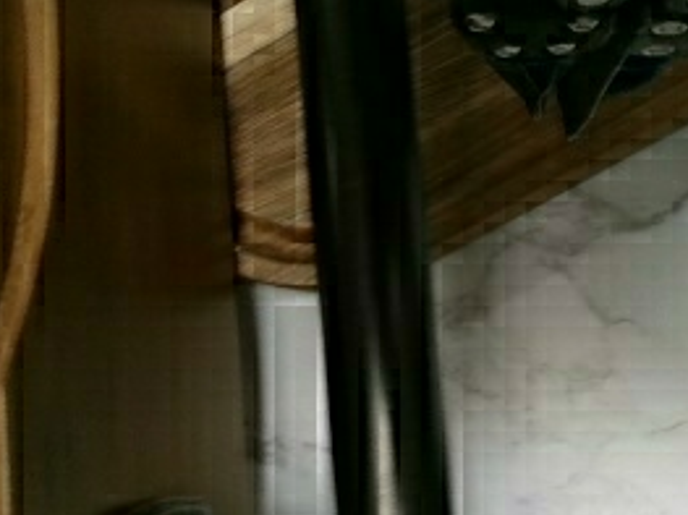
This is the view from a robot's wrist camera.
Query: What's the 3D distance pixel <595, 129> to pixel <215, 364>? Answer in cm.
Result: 11.3 centimetres
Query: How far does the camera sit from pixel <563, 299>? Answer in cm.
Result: 21.5 centimetres
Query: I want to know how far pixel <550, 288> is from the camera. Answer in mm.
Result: 216 millimetres
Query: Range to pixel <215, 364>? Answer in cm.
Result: 20.1 centimetres
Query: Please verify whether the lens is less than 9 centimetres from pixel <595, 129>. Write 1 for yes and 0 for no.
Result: 0
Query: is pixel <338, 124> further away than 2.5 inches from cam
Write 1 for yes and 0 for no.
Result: 1
